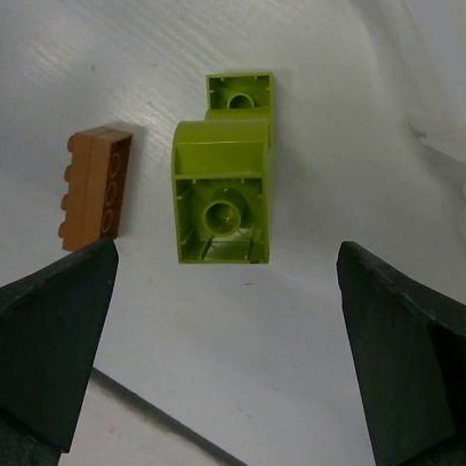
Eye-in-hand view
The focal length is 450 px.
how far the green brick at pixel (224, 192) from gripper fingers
20 millimeters.

